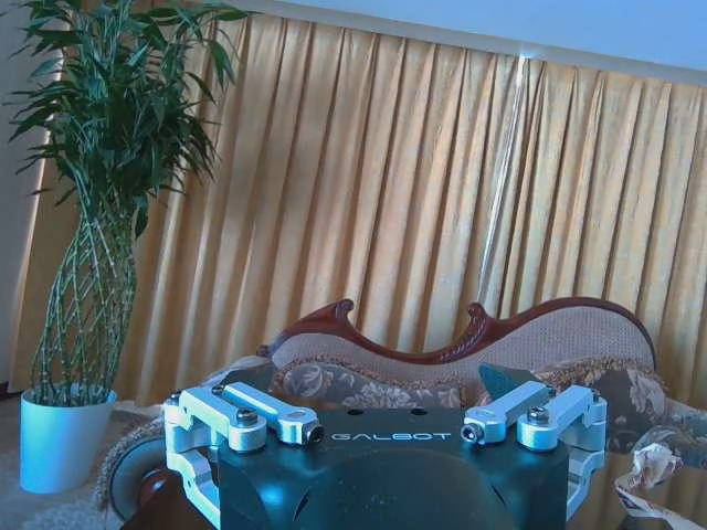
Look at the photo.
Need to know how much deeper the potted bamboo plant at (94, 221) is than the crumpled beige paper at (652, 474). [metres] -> The potted bamboo plant at (94, 221) sits deeper in the scene than the crumpled beige paper at (652, 474), by 1.24 metres.
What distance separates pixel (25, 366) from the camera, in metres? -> As far as I can tell, pixel (25, 366) is 2.38 metres from the camera.
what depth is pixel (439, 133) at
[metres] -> As far as I can tell, pixel (439, 133) is 2.43 metres from the camera.
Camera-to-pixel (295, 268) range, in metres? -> The camera's distance to pixel (295, 268) comes out to 2.45 metres.
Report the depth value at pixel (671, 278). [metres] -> The range from the camera to pixel (671, 278) is 2.44 metres.
